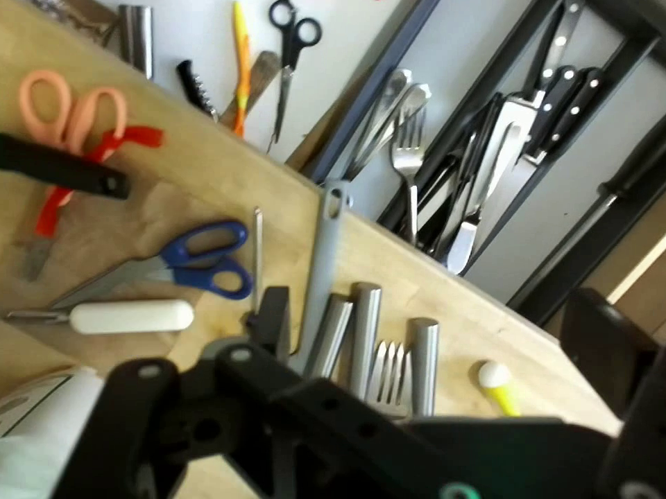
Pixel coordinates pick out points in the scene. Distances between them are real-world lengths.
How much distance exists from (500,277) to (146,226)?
45.5 centimetres

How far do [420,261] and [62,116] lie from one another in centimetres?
32.1

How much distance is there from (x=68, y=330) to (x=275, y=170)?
0.858ft

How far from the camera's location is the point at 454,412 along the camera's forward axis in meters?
0.51

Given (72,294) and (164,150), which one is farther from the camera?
(72,294)

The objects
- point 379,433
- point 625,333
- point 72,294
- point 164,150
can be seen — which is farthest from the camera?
point 72,294

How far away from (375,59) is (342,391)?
549 mm

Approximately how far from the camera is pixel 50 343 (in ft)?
1.63

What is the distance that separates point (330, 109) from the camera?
23.83 inches

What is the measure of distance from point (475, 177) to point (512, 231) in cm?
9.9

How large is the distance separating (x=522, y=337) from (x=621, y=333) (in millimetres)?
365

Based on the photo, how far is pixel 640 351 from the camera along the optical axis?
125mm

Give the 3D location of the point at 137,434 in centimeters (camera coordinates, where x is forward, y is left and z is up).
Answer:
(8.8, 3.4, -3.2)

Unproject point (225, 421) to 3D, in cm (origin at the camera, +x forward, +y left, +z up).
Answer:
(11.5, 2.4, -3.9)

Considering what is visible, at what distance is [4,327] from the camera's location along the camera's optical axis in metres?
0.49

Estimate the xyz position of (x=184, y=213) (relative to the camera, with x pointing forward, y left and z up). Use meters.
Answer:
(0.443, 0.130, 0.031)

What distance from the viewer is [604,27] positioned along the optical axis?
55.0cm

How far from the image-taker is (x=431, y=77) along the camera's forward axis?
57.7cm

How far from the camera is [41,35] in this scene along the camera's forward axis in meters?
0.39

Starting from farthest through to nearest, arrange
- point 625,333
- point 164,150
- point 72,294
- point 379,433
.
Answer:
point 72,294 > point 164,150 > point 625,333 > point 379,433

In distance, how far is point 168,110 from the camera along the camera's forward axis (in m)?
0.41

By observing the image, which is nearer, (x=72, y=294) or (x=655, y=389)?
(x=655, y=389)

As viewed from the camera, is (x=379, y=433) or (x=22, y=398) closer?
(x=379, y=433)
